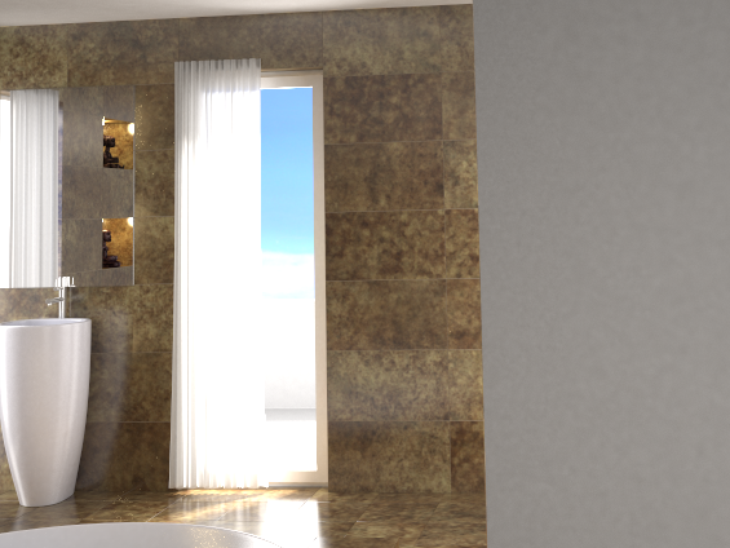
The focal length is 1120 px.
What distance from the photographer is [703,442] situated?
1868 mm

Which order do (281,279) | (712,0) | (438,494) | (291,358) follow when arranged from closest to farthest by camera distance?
(712,0) < (438,494) < (291,358) < (281,279)

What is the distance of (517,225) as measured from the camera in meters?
1.91

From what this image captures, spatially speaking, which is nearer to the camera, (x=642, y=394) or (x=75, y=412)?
(x=642, y=394)

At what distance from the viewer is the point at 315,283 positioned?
607 cm

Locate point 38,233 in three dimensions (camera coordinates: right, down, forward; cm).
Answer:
(-176, -24, 627)

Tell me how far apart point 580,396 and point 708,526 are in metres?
0.29

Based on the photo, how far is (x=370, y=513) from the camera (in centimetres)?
556

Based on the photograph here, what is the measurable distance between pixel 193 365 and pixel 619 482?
438 cm

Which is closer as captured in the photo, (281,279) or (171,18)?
(171,18)

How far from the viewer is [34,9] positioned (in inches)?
227

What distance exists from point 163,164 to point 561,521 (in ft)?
14.8

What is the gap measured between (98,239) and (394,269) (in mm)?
1621

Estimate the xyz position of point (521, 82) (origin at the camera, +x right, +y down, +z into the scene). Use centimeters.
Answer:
(27, -33, 190)

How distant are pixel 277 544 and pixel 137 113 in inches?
107

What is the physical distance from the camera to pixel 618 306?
189 cm

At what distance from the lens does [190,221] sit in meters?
6.05

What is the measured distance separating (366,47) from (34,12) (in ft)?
5.66

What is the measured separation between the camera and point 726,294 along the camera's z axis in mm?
1844

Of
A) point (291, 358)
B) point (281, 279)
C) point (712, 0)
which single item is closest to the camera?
point (712, 0)

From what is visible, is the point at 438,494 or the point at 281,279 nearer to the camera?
the point at 438,494

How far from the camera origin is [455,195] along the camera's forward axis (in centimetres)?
577

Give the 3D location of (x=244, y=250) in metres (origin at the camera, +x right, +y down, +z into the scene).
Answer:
(-0.63, -0.14, 6.00)
